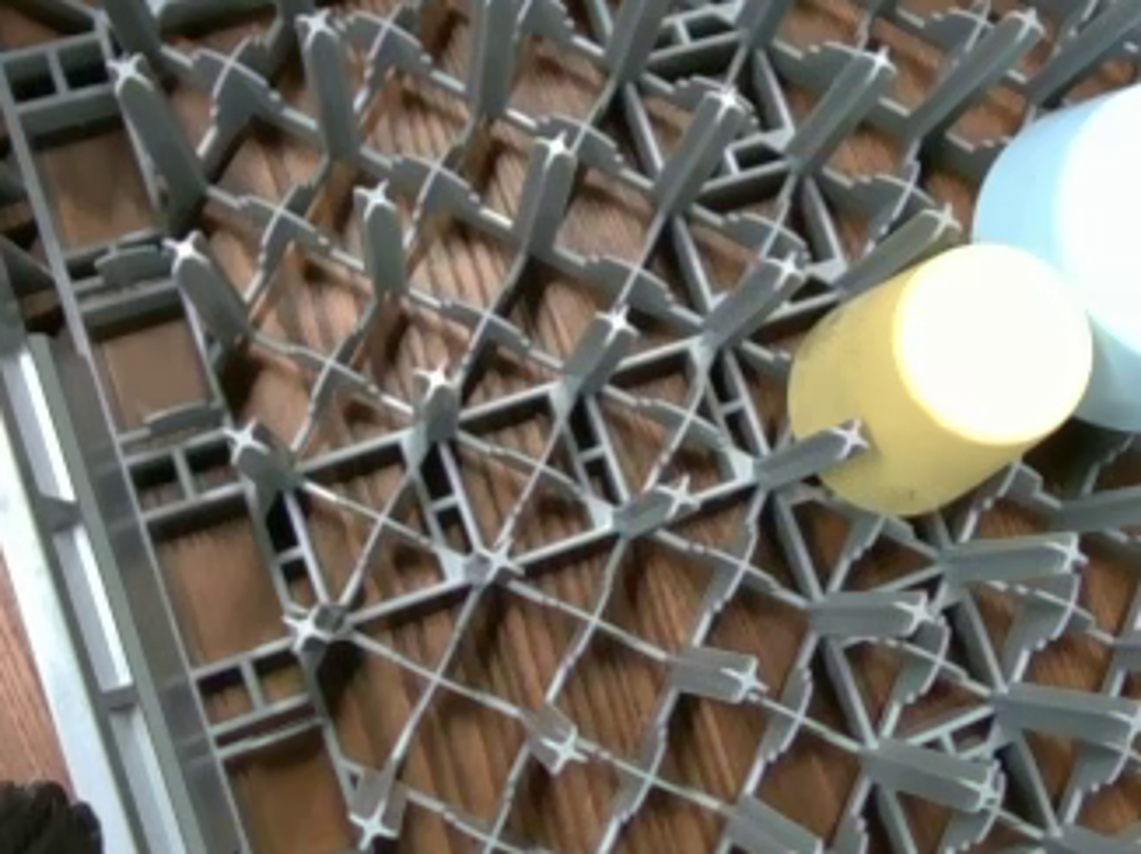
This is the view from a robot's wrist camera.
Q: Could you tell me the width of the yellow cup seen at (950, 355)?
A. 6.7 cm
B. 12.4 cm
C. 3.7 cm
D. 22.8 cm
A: A.
